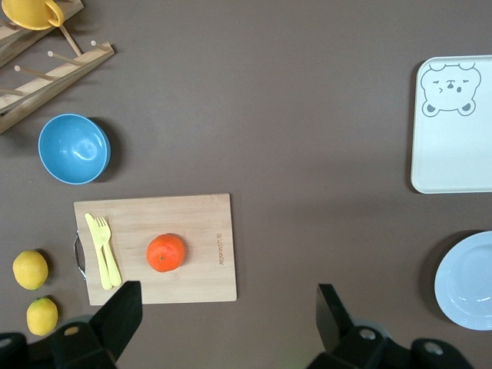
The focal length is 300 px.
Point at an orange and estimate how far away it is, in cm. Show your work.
Location: (166, 251)
Edges: (146, 252), (185, 252)
Apparent size = 185 - 146 = 39 px
True size ≈ 7.6 cm
Depth = focal length * true size / apparent size = 300 * 7.6 / 39 = 58.5 cm
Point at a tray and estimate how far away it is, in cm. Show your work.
Location: (451, 154)
Edges: (451, 57), (451, 192)
Apparent size = 192 - 57 = 135 px
True size ≈ 26.6 cm
Depth = focal length * true size / apparent size = 300 * 26.6 / 135 = 59.1 cm
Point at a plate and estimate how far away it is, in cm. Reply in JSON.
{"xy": [463, 277], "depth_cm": 63.6}
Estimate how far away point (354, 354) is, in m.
0.095
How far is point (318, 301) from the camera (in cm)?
14.6
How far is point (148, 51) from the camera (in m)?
0.584
